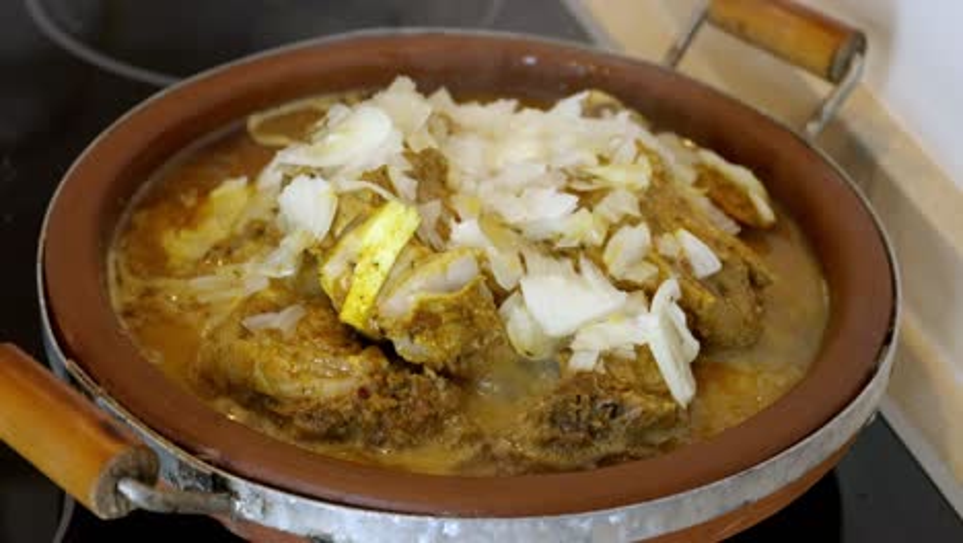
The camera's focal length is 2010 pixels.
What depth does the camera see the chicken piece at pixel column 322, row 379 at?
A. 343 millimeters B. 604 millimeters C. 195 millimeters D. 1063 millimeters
B. 604 millimeters

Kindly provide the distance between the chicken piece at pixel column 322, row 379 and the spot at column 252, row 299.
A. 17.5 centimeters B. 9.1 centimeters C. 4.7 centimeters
C. 4.7 centimeters

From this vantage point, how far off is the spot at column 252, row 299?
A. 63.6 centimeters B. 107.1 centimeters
A. 63.6 centimeters

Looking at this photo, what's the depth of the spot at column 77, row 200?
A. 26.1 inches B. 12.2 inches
A. 26.1 inches

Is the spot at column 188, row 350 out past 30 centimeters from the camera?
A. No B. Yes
B. Yes

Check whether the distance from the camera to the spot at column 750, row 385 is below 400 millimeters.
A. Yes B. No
B. No

